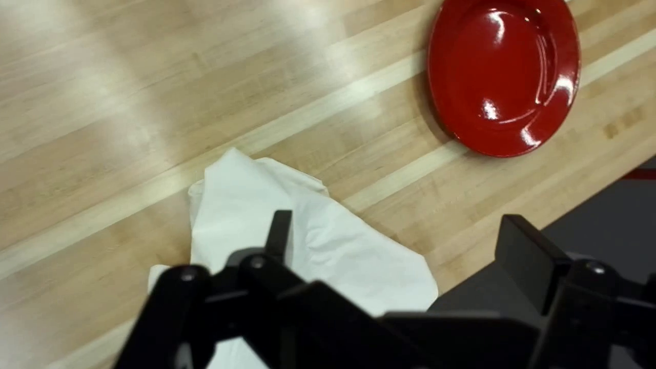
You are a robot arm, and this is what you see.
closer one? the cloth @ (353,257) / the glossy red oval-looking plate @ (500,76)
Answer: The cloth.
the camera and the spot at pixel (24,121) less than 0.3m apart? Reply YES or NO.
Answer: NO.
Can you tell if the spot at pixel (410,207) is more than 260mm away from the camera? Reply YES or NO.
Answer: YES.
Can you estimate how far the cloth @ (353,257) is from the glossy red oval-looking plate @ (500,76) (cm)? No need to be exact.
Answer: 33cm.
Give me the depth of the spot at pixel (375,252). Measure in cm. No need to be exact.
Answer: 45cm.
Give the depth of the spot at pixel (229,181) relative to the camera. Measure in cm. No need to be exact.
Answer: 39cm.
